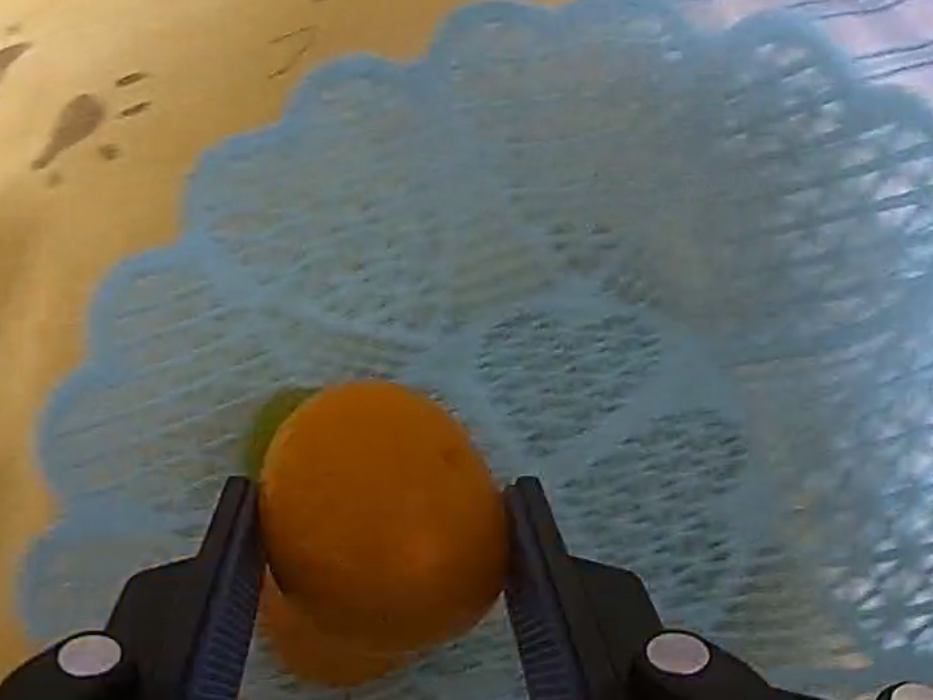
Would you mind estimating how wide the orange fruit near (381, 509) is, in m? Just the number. 0.033
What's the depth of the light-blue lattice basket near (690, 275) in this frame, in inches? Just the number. 7.3
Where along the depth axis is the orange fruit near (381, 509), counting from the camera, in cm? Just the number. 10.7
